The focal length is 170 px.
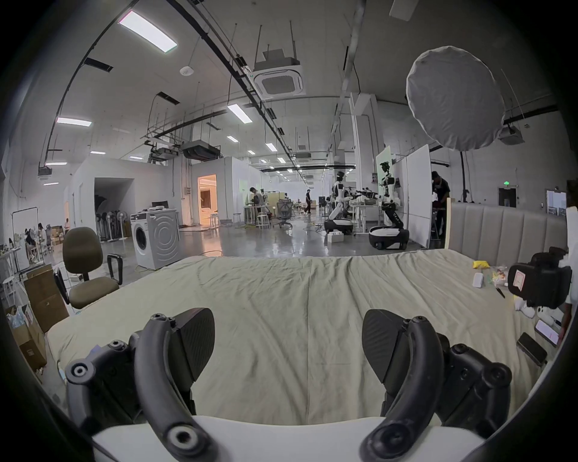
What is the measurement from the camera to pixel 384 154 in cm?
349.4

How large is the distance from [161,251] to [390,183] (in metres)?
3.694

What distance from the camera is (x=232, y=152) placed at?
7217 millimetres

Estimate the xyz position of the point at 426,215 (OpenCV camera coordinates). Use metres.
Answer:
(2.296, -0.276, 2.261)

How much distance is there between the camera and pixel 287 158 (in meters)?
7.433

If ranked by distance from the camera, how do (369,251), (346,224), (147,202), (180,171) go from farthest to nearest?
1. (180,171)
2. (147,202)
3. (346,224)
4. (369,251)

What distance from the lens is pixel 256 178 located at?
7506mm

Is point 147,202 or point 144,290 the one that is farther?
point 147,202

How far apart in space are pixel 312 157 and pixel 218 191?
4522 millimetres

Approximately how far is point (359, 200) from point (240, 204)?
497.1 centimetres

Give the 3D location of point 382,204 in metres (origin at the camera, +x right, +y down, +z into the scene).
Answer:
(1.629, -0.482, 2.684)

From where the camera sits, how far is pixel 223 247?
3652 millimetres

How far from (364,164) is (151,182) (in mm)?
8327

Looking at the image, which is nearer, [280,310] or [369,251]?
[280,310]

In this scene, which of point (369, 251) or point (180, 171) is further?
point (180, 171)

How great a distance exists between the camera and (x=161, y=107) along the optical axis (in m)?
4.052

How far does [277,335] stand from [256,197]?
20.164ft

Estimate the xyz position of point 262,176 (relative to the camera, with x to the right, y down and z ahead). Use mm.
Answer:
(-1217, -2526, 7458)

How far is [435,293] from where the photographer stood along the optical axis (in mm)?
478

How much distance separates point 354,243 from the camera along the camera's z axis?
322.6 cm

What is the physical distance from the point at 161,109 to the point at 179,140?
170.5cm

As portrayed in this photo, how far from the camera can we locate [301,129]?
22.456 feet

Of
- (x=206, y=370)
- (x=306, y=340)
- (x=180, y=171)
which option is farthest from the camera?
(x=180, y=171)
